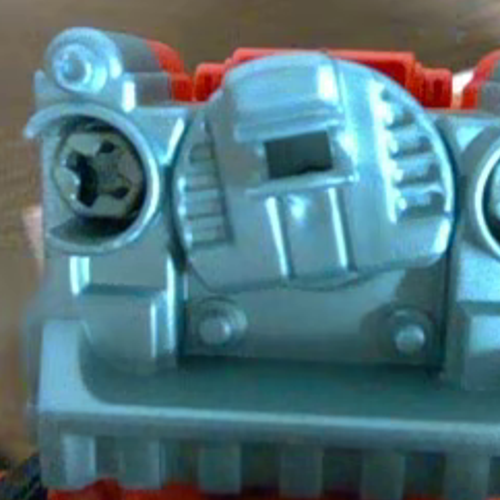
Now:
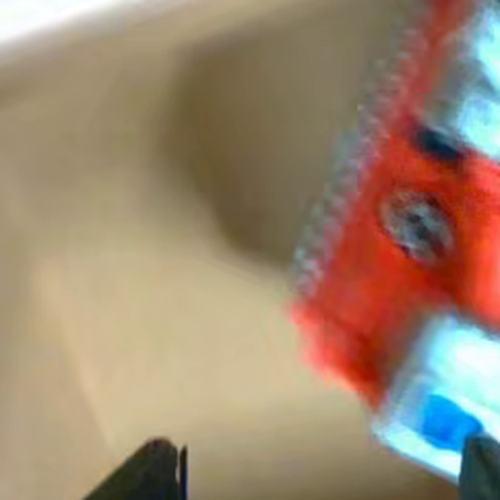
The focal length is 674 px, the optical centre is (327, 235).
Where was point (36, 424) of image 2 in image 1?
hidden
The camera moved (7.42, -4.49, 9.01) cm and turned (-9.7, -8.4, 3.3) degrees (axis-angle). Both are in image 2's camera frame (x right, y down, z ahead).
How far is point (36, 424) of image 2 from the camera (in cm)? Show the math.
Same point in image 1: hidden, so can't triangulate
Depth by eye ≈ 18.8 cm
